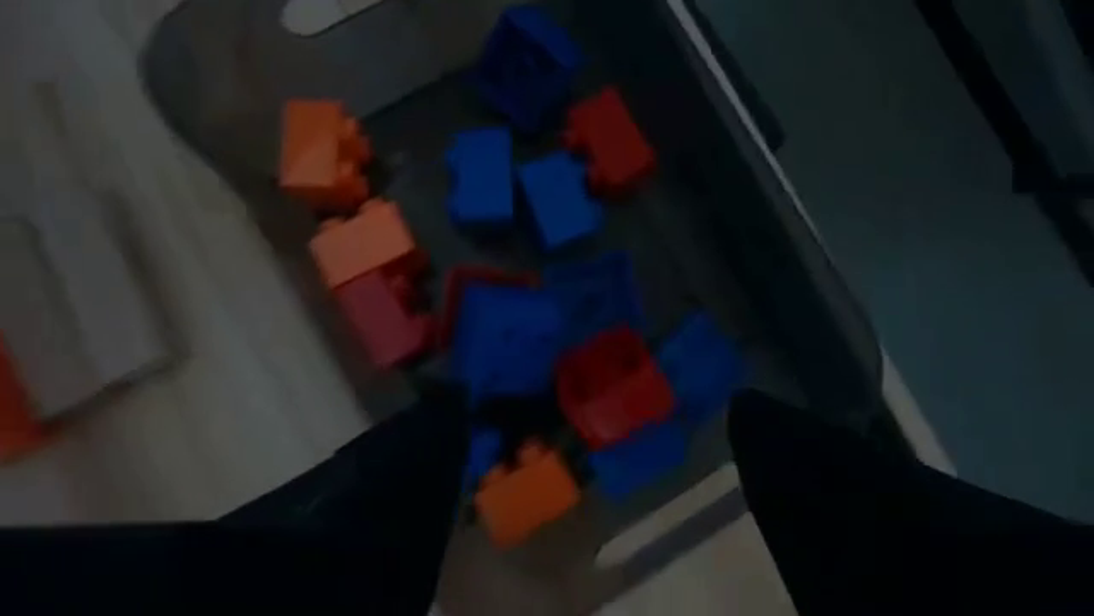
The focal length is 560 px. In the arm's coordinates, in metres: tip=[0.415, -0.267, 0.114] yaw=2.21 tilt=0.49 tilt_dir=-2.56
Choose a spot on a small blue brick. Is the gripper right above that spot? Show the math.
Small blue brick: pixel (568, 214)
Going straight down, the gripper lands at: (578, 398)
Gap right in the picture ≈ -0.003 m
Gap up in the picture ≈ 0.065 m
Picture right, in the arm's axes = (cos(yaw), sin(yaw)) = (cos(2.21), sin(2.21)) = (-0.597, 0.803)
Picture up, in the arm's axes = (-sin(yaw), cos(yaw)) = (-0.803, -0.597)
Move = gap right × picture right + gap up × picture up = -0.003 × (-0.597, 0.803) + 0.065 × (-0.803, -0.597) = (-0.050, -0.041) m
New position = tip + move = (0.415, -0.267) + (-0.050, -0.041) = (0.365, -0.308) m
Length of the move = √((-0.050)² + (-0.041)²) = 0.065 m
Lined up (within 0.02 m)? 0.065 ≥ 0.02, so no
